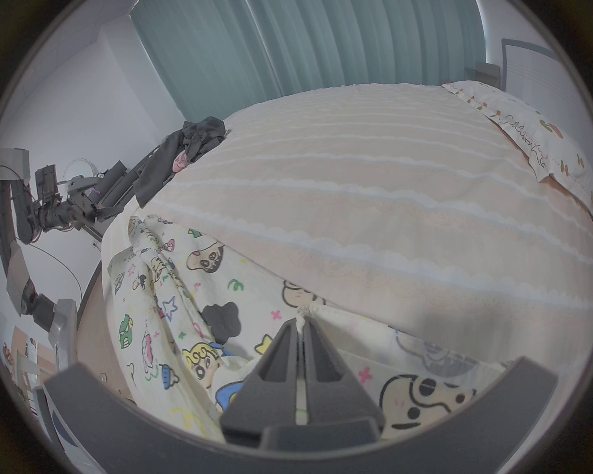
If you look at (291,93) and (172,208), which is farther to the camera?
(291,93)

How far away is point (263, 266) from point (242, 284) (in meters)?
0.025

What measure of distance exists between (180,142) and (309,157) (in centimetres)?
58.8

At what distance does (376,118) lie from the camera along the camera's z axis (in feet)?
0.937

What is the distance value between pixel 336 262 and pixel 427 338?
0.086m

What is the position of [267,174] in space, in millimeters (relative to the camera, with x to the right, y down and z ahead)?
(-47, -102, 246)

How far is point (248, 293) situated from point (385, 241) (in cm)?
12.1

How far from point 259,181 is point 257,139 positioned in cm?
23.8

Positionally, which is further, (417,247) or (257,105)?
(257,105)

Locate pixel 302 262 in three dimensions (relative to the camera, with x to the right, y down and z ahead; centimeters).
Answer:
(0.5, 2.1, 13.3)

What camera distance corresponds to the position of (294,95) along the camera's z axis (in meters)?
0.862

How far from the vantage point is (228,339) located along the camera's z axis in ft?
0.346

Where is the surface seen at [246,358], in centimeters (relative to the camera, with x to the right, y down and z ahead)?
(-3.4, 8.1, 8.9)

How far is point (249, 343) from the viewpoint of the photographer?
10.0cm

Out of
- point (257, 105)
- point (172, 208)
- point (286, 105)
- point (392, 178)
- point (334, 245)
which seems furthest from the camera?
point (257, 105)

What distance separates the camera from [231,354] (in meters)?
0.088

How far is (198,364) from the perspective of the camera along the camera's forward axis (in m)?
0.082

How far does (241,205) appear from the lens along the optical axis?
21.5 centimetres

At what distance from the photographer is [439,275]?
0.092m

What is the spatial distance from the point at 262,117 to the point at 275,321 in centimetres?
77.0

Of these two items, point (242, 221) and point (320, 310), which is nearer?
point (320, 310)

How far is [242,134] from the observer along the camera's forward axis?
48.7 cm

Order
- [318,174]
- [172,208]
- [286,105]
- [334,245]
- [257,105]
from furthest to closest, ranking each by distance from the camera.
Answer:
[257,105] > [286,105] > [172,208] > [318,174] > [334,245]
